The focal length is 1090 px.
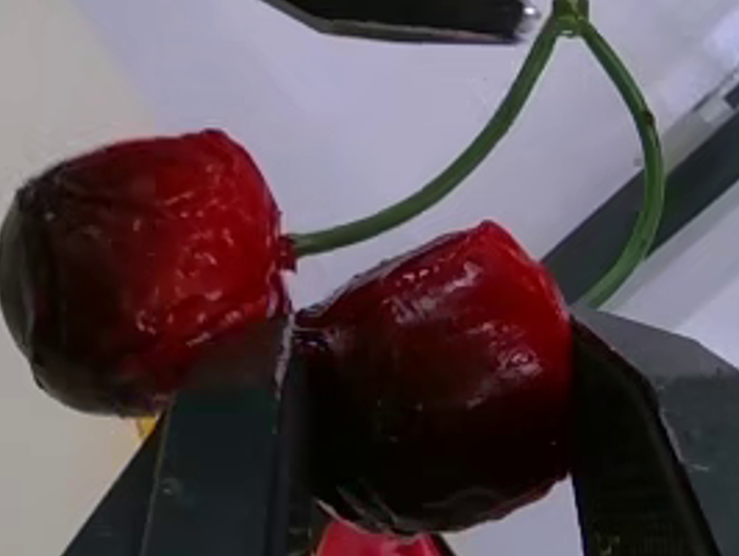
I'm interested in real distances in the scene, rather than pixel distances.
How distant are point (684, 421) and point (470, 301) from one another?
0.026 m

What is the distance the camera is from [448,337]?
3.66 inches

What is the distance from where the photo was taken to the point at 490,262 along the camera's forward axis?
97 mm

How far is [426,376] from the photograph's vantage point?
92 millimetres

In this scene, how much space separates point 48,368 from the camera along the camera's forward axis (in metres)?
0.103

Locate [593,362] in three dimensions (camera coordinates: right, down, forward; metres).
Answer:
(0.018, 0.007, 0.090)

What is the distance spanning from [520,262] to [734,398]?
0.027 m

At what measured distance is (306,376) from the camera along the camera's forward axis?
0.319 ft

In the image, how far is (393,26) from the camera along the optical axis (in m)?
0.144

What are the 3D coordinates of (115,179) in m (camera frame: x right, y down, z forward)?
(-0.025, -0.010, 0.104)

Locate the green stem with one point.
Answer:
(568,15)

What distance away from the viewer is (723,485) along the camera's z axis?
6.8 centimetres

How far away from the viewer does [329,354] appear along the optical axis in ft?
0.319
